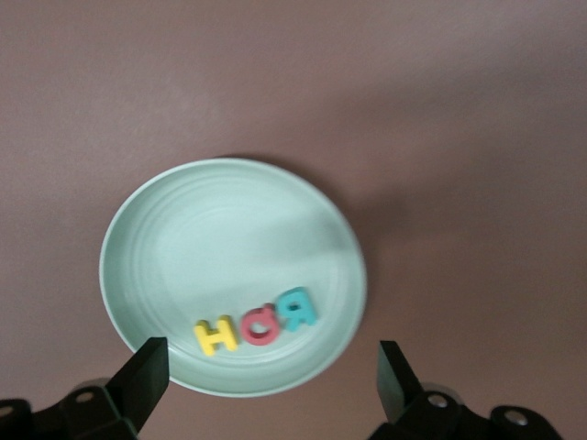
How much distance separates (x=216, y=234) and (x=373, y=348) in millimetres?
170

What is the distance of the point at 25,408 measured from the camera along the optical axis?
0.099m

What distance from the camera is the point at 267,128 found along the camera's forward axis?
26.0 centimetres

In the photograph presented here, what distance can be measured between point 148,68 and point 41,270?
0.188 meters

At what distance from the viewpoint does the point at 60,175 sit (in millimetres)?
269

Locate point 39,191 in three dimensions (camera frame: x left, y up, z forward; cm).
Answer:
(19.9, 2.5, 27.3)

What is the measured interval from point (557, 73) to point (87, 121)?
339 millimetres

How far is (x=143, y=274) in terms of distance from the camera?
0.282 metres

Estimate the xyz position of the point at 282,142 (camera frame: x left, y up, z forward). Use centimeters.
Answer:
(1.1, 6.0, 26.3)

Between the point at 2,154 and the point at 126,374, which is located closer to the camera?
the point at 126,374

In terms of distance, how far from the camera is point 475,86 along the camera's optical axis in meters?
0.252

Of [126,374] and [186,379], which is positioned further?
[186,379]

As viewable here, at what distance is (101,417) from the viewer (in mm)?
94

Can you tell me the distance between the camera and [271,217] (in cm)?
27.5

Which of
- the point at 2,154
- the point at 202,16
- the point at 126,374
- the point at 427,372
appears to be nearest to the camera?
the point at 126,374

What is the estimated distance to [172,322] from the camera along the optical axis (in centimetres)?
29.7

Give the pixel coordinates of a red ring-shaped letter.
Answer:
[259, 327]

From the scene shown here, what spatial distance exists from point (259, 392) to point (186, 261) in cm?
12.7
